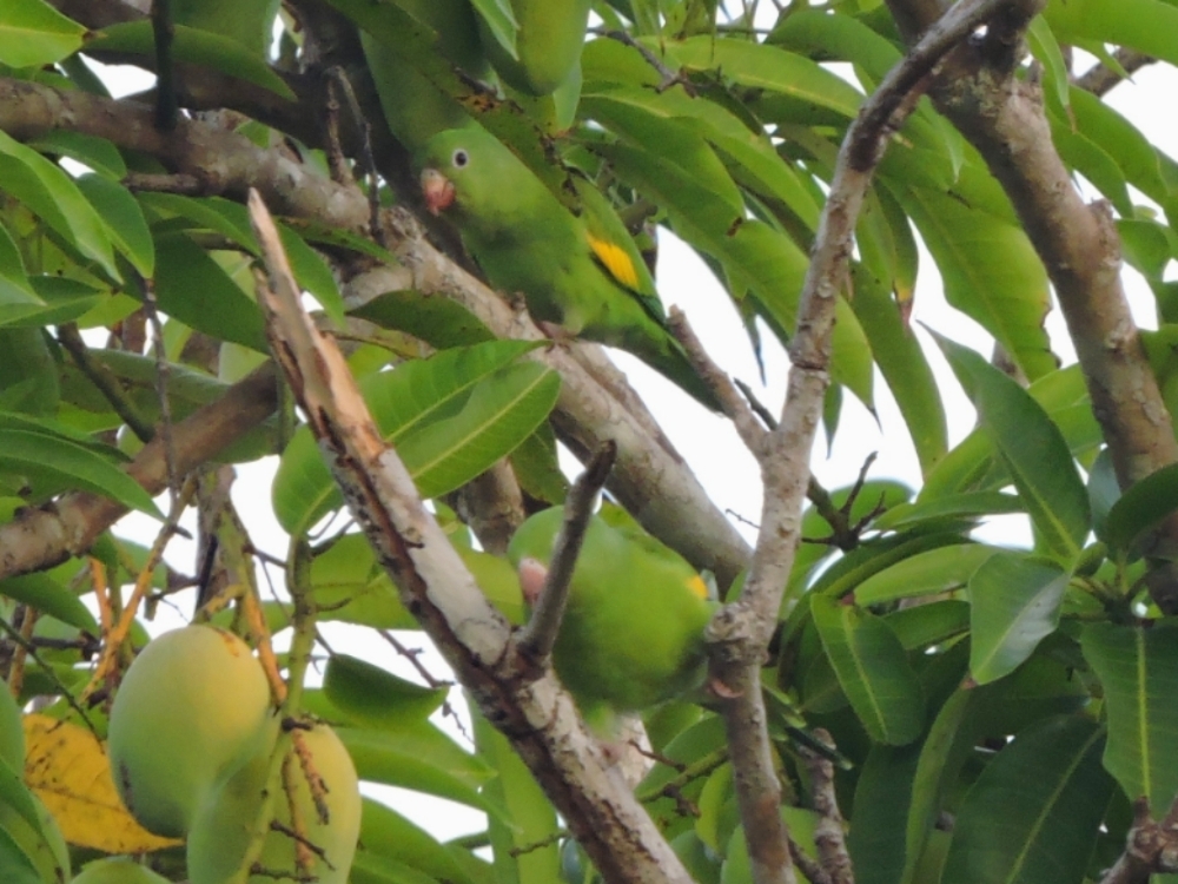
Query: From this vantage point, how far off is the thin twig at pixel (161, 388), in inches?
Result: The picture puts the thin twig at pixel (161, 388) at a depth of 40.2 in.
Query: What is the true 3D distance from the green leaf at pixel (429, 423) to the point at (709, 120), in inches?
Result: A string stretched from the green leaf at pixel (429, 423) to the point at (709, 120) would measure 14.7 in.
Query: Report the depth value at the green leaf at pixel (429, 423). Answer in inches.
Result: The green leaf at pixel (429, 423) is at a depth of 39.3 in.
